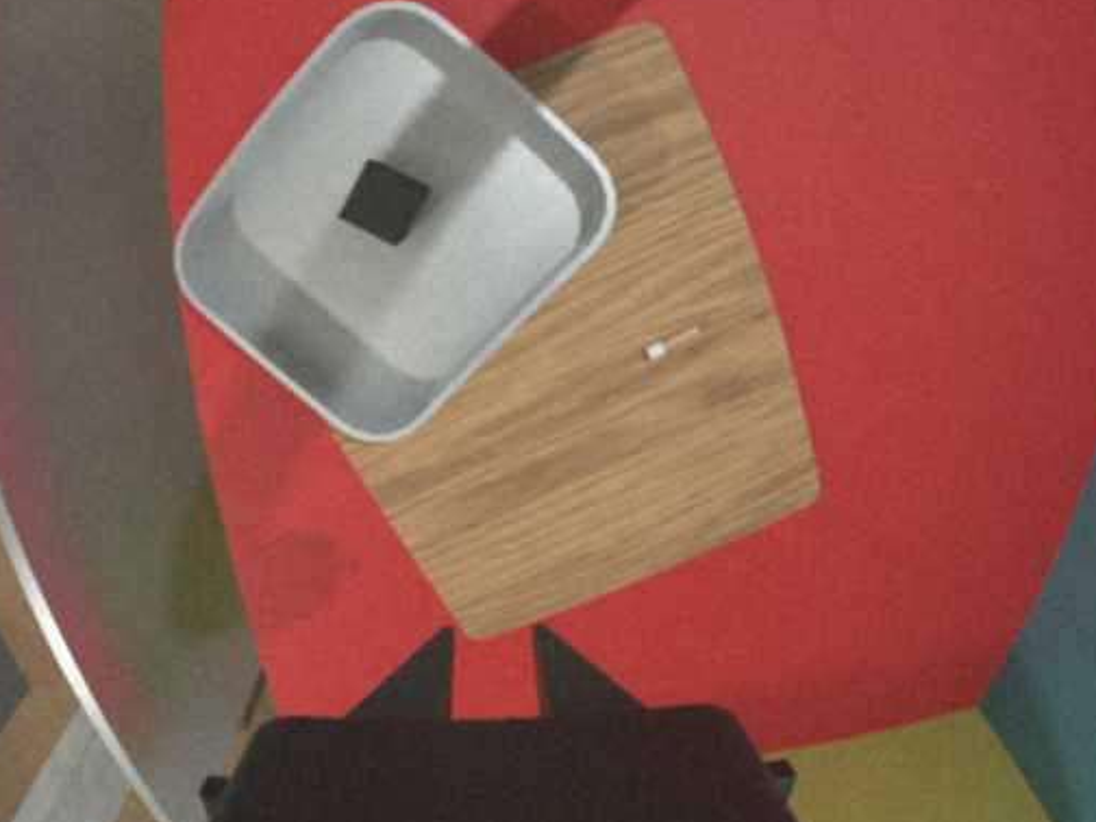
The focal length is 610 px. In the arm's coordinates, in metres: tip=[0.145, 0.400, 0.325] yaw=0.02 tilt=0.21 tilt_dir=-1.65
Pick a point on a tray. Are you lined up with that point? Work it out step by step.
Tray: at (457, 253)
Where the gripper would land: (492, 341)
Error right in the image ≈ -0.024 m
Error up in the image ≈ 0.057 m
Image right, in the arm's axes = (cos(yaw), sin(yaw)) = (cos(0.02), sin(0.02)) = (1.000, 0.020)
Image up, in the arm's axes = (-sin(yaw), cos(yaw)) = (-0.020, 1.000)
Move = error right × image right + error up × image up = -0.024 × (1.000, 0.020) + 0.057 × (-0.020, 1.000) = (-0.025, 0.057) m
New position = tip + move = (0.145, 0.400) + (-0.025, 0.057) = (0.120, 0.457) m
Distance to move = √((-0.025)² + 0.057²) = 0.062 m
Lined up (within 0.02 m)? 0.062 ≥ 0.02, so no
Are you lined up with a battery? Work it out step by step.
Battery: at (673, 340)
Where the gripper would land: (492, 341)
Error right in the image ≈ 0.138 m
Error up in the image ≈ -0.009 m
Image right, in the arm's axes = (cos(yaw), sin(yaw)) = (cos(0.02), sin(0.02)) = (1.000, 0.020)
Image up, in the arm's axes = (-sin(yaw), cos(yaw)) = (-0.020, 1.000)
Move = error right × image right + error up × image up = 0.138 × (1.000, 0.020) + (-0.009) × (-0.020, 1.000) = (0.138, -0.006) m
New position = tip + move = (0.145, 0.400) + (0.138, -0.006) = (0.283, 0.394) m
Distance to move = √(0.138² + (-0.006)²) = 0.138 m
Lined up (within 0.02 m)? 0.138 ≥ 0.02, so no
